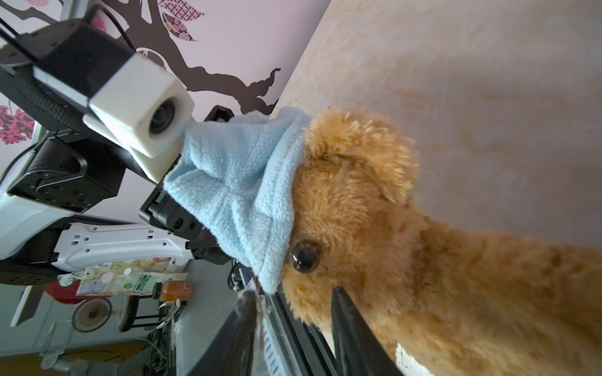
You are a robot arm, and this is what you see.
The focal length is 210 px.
> distance from the spot at pixel 232,355 to the light-blue fleece shirt at 234,182?
Options: 36 mm | 8 mm | 74 mm | 17 mm
74 mm
> Of the two, the spot at pixel 278,353 and the spot at pixel 398,177, which one is farther back?
Options: the spot at pixel 278,353 | the spot at pixel 398,177
the spot at pixel 278,353
> Where along the depth axis is the light-blue fleece shirt at 234,182, counting from the camera?
Options: 203 mm | 68 mm | 352 mm | 118 mm
118 mm
